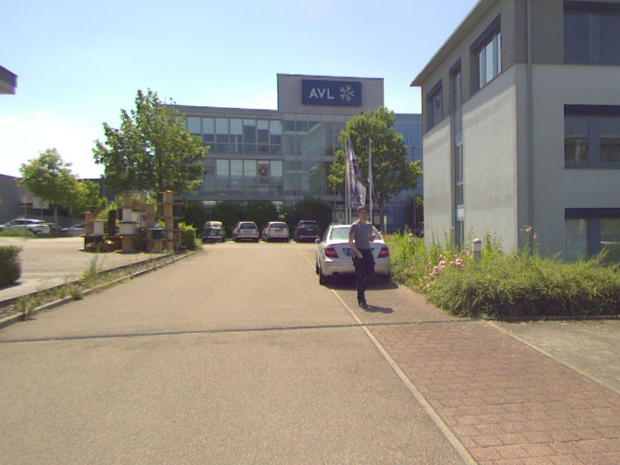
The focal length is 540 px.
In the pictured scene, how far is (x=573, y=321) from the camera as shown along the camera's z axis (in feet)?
25.4

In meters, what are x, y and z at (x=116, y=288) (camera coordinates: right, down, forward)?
(-4.45, 1.26, 13.19)

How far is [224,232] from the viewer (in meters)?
41.8

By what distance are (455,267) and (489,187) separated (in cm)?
1055

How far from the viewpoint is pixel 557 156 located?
637 inches

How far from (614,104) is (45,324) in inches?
648

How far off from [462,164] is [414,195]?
25.2 meters

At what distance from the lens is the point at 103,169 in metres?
39.4

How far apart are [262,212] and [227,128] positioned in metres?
8.83

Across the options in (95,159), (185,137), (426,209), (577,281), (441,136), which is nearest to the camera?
(577,281)

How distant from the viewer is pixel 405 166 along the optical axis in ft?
140

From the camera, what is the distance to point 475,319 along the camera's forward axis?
7.96 meters

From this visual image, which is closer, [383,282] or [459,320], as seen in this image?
[459,320]

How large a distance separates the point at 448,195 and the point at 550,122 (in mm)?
8662

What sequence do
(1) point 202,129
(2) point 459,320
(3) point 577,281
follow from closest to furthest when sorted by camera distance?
(2) point 459,320, (3) point 577,281, (1) point 202,129

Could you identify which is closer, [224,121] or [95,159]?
[95,159]

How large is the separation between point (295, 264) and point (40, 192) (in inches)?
1288

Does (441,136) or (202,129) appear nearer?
(441,136)

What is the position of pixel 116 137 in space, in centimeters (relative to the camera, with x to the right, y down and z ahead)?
(-1273, -606, 3759)

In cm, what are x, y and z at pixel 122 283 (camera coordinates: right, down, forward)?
(-471, 126, 1433)

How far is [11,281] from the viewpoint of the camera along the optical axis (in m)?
12.5

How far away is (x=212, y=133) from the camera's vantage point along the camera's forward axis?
49287 millimetres

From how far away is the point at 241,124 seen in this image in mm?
49776
